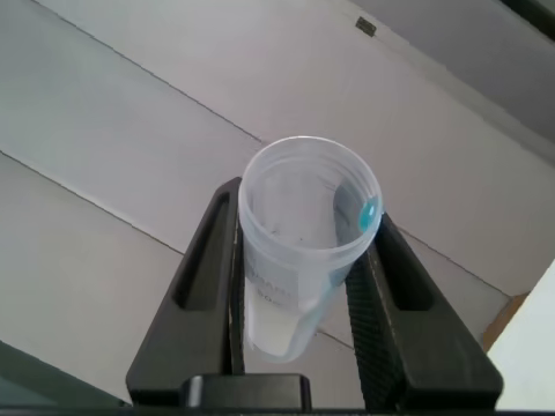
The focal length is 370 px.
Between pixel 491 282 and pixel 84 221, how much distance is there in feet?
4.10

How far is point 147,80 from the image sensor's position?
103.0 cm

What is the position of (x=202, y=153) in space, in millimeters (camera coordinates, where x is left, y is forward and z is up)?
(218, 1078, 160)

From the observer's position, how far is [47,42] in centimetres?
99.4

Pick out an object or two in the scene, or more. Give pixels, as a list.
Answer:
- emptied test tube (302, 249)

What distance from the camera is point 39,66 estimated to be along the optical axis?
39.56 inches

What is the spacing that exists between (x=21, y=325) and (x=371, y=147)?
1000mm

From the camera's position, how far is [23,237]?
3.233 feet

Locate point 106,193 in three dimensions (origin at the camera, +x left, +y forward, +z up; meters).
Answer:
(0.509, 1.084, 0.043)

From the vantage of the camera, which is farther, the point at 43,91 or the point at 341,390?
the point at 341,390

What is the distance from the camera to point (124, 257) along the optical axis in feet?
3.48

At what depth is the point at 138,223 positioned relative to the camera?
3.629 ft

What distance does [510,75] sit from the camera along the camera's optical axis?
1.00m

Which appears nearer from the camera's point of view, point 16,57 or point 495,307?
point 16,57

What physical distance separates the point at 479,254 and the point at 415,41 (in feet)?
2.06

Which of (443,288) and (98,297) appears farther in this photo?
(443,288)

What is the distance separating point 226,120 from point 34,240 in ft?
2.07

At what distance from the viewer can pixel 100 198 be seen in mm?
1085
